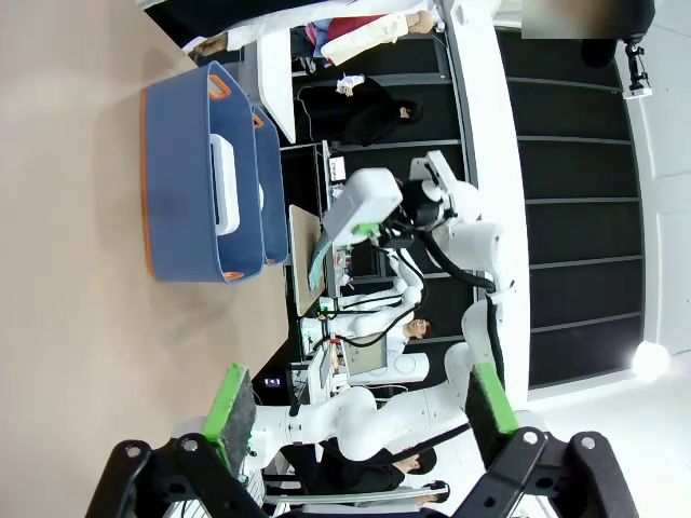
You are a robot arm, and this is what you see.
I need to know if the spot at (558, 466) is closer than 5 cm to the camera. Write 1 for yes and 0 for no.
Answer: 0
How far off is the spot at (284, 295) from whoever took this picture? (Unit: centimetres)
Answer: 120.3 cm
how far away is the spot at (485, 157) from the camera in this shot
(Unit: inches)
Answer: 165.8 in
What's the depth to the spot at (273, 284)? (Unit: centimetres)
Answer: 109.1 cm
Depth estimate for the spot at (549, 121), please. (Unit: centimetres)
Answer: 402.2 cm
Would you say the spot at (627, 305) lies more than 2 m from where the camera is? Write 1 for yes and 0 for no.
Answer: 1
